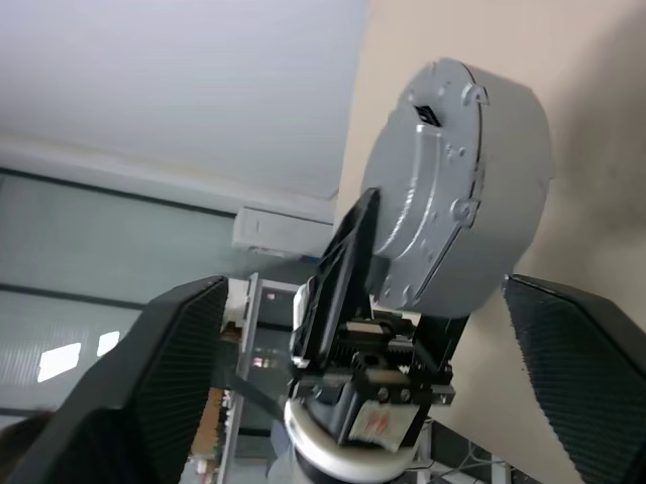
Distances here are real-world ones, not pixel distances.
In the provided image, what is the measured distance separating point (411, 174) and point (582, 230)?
0.406 feet

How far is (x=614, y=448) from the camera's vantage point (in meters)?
0.065

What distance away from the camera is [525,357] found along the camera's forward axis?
0.092 m

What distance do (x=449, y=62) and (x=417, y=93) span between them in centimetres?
2.1

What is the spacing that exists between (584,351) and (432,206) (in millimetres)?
54

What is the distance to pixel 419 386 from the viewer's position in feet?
0.524

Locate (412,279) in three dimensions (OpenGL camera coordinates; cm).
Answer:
(2.8, -1.1, -11.8)

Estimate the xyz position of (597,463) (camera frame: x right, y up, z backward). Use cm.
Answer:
(4.8, -3.8, -6.8)

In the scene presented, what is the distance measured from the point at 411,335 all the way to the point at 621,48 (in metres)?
0.164

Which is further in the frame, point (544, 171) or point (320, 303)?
point (320, 303)

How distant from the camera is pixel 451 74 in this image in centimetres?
11.9

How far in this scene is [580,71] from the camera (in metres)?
0.201

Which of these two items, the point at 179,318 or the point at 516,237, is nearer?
the point at 179,318

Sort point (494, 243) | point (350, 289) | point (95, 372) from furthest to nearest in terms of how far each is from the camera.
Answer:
point (350, 289)
point (494, 243)
point (95, 372)

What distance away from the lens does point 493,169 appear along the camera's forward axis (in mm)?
100

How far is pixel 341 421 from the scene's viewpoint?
0.159 m

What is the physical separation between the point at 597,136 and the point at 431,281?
0.458ft

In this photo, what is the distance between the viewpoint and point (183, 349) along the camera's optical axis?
72 millimetres

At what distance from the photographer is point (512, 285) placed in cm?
10.0

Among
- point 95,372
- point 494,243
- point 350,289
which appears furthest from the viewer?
point 350,289

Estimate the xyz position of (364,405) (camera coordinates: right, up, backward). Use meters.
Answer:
(0.018, -0.063, -0.154)

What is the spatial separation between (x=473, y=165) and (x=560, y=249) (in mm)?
130

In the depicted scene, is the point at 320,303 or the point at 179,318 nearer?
the point at 179,318
